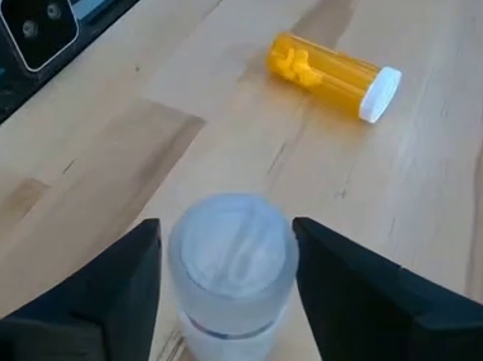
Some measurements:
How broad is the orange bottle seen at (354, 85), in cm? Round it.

I'd estimate 2 cm.

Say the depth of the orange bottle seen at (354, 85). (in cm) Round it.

Its depth is about 19 cm.

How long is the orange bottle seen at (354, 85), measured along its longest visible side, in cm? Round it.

That's around 6 cm.

